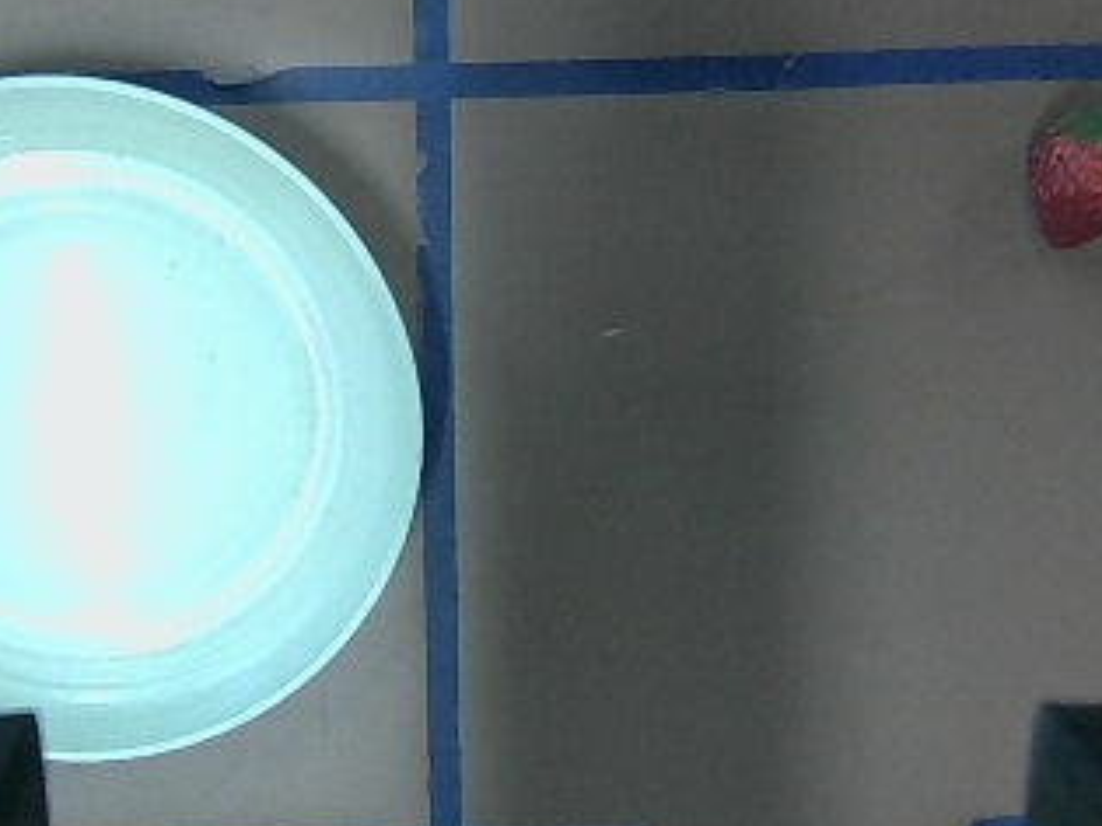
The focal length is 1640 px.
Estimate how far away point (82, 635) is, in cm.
48.5
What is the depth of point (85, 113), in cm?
43.9
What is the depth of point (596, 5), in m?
0.45
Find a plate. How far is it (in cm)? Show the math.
Position in the image: (64, 390)
Endpoints: (64, 78), (64, 757)
Size in pixels = 757 − 78 = 679 px
Physical size ≈ 19.7 cm
Depth = focal length × physical size / size in pixels = 1640 × 19.7 / 679 = 47.6 cm
